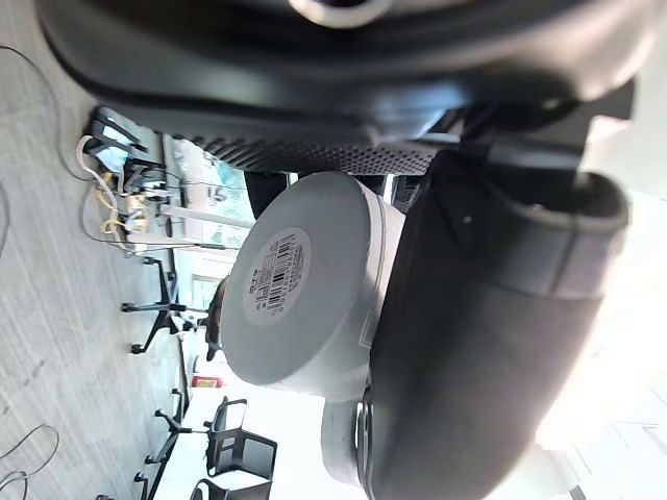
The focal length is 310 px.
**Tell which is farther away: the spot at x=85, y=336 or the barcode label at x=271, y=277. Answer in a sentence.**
The spot at x=85, y=336 is deeper.

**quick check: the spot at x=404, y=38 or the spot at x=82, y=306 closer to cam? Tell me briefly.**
Going with the spot at x=404, y=38.

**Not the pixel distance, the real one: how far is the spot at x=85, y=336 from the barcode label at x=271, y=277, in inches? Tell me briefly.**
Somewhere around 69.0 in.

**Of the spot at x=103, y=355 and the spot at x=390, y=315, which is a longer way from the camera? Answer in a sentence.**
The spot at x=103, y=355 is further.

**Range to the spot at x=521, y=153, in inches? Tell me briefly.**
Estimated at 1.9 in.

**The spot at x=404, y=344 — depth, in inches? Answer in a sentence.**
I'd estimate 2.2 in.

